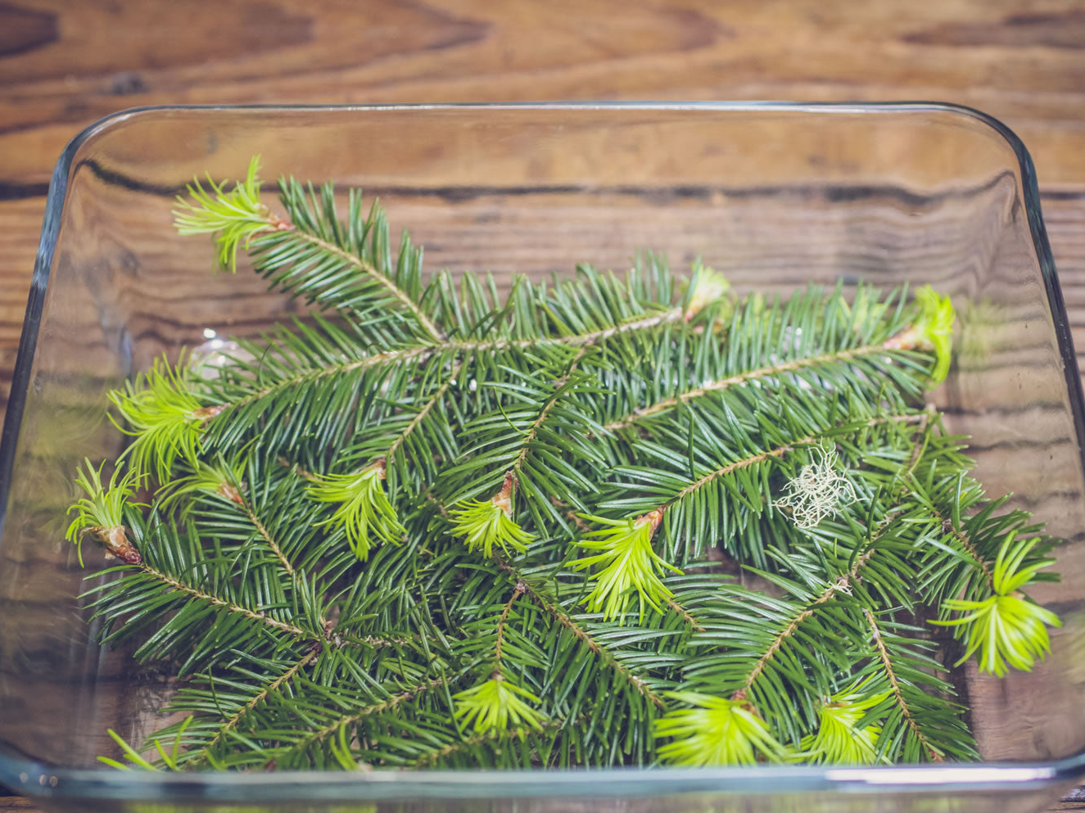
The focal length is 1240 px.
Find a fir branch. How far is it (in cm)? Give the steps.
Pixel: (758, 377)
Opposite edges: (605, 425), (910, 334)
Size in pixels = √((910 - 605)² + (425 - 334)²) = 318 px
Actual size ≈ 7.2 cm
Distance = focal length × actual size / size in pixels = 1240 × 7.2 / 318 = 28.1 cm
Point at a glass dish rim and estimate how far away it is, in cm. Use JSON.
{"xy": [533, 779], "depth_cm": 21.9}
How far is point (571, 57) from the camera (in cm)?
38.1
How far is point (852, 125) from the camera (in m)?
0.311
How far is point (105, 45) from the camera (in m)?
0.382
